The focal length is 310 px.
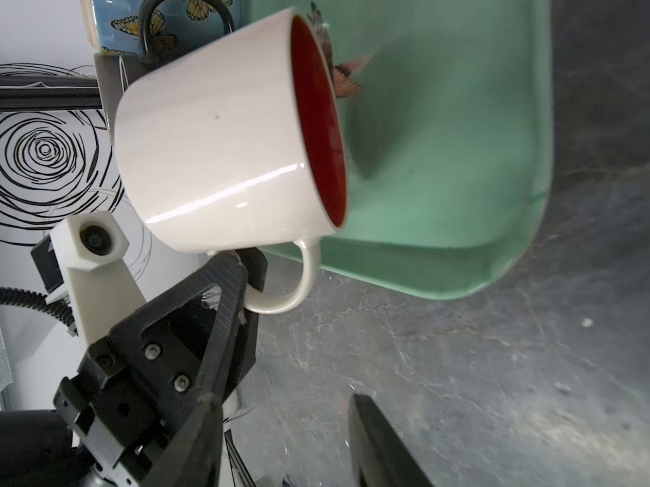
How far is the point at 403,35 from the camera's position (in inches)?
5.19

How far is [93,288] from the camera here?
170 mm

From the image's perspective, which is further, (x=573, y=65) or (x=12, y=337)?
(x=12, y=337)

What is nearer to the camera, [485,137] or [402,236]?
[485,137]

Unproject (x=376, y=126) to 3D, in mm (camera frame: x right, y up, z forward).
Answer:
(24, 53, 154)

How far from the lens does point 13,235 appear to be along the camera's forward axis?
0.516 meters

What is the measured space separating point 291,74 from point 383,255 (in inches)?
3.73

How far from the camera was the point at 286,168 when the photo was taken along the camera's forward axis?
10.0 cm

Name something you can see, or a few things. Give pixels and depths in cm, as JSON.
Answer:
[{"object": "green tray", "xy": [453, 148], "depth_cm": 12.5}]

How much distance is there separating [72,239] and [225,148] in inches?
5.06

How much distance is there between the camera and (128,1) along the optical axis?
201 millimetres

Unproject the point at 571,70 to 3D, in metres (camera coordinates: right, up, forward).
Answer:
(0.068, 0.045, 0.096)

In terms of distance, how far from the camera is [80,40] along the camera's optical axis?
0.471 m

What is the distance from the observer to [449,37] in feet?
0.384

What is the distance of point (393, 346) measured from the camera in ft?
0.593

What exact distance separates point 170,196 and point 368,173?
97 millimetres

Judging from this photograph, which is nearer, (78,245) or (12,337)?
(78,245)

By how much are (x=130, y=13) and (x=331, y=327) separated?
258 millimetres
